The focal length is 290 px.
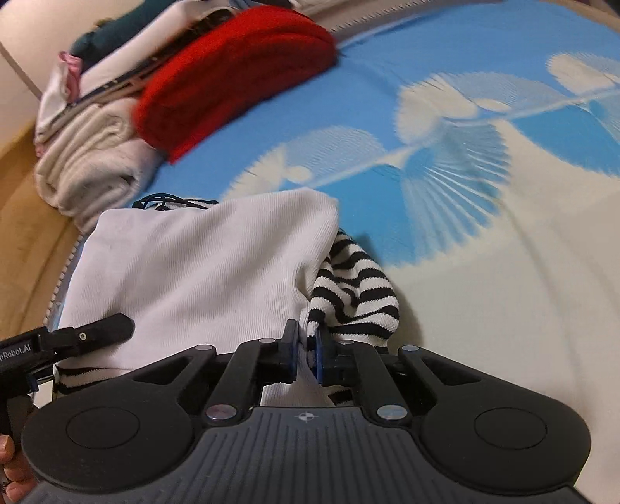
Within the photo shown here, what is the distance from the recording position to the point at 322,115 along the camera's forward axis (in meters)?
0.484

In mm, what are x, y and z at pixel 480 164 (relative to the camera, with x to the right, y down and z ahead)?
(181, -99, 253)

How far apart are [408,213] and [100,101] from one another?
0.969 metres

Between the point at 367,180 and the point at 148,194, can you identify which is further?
the point at 148,194

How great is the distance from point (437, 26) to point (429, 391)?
0.873 meters

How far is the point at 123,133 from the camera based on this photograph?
709mm

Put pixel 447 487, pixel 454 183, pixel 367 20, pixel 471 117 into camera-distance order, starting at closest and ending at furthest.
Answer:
pixel 447 487 < pixel 454 183 < pixel 471 117 < pixel 367 20

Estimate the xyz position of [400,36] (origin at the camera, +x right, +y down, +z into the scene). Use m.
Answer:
(0.249, -0.600, 0.581)

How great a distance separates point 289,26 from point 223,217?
0.648m

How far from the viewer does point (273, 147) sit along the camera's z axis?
49.7cm

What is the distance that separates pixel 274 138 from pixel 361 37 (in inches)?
21.00

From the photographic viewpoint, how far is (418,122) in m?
0.341

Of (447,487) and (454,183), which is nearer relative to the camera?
(447,487)

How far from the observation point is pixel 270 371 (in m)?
0.088

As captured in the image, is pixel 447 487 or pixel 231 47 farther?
pixel 231 47

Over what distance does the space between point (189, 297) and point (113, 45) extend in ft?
3.444

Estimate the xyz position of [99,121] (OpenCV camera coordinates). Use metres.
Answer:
(-0.662, -0.440, 0.669)

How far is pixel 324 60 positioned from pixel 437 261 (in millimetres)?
644

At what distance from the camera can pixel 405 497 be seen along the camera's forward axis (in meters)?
0.033

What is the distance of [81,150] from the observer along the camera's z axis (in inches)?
28.24

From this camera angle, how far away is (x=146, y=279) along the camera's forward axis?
0.160 metres

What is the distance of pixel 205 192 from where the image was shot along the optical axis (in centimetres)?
53.0

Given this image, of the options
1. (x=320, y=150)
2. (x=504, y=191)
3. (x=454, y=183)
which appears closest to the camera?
(x=504, y=191)
